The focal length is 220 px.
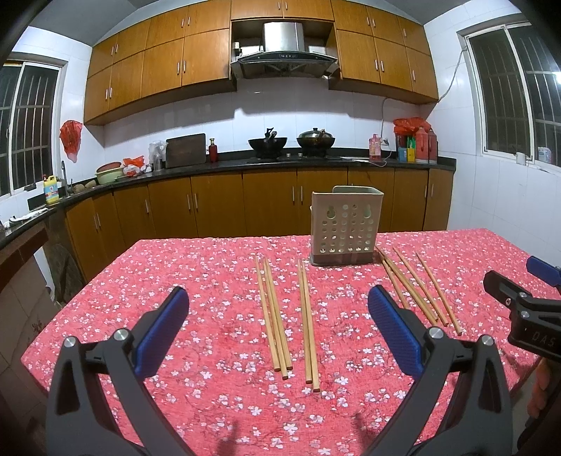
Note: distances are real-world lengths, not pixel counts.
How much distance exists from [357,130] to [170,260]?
6.766ft

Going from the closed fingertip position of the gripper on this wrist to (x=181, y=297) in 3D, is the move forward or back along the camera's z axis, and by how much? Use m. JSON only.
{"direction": "back", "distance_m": 0.029}

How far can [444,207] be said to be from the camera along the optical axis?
1614mm

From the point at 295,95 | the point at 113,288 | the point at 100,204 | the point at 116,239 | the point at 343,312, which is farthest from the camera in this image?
the point at 295,95

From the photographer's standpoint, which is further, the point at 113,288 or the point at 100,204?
the point at 100,204

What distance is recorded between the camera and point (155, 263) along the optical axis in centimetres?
42.0

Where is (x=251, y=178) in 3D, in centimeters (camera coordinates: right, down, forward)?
(-19.3, -34.5, 144.8)

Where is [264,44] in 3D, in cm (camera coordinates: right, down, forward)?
(-13.1, -156.4, 132.6)

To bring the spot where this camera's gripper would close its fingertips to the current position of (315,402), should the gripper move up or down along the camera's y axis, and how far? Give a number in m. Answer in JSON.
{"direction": "down", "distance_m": 0.133}

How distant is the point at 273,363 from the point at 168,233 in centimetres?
159.7

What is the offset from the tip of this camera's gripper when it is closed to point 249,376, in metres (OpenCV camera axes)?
(-0.032, 0.122, 0.059)

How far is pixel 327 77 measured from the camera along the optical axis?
1.692 meters

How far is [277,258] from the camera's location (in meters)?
0.445

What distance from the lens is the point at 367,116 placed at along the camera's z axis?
1843mm

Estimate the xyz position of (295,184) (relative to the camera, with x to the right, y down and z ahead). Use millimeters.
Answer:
(110, -308, 1482)

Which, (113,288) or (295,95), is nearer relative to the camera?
(113,288)

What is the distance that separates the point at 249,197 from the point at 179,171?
56.5cm

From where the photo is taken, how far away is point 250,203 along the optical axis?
1.507 metres

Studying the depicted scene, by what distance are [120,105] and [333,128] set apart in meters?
2.050

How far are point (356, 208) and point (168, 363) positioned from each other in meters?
0.374

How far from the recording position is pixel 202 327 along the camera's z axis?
259 millimetres

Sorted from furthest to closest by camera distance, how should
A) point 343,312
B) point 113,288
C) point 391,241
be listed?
1. point 391,241
2. point 113,288
3. point 343,312

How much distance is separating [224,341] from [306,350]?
0.332 ft

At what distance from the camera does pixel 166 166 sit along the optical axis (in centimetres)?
181.0

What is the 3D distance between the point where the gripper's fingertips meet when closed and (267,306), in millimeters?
191

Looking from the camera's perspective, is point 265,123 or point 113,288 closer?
point 113,288

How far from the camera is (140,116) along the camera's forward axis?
1.688 metres
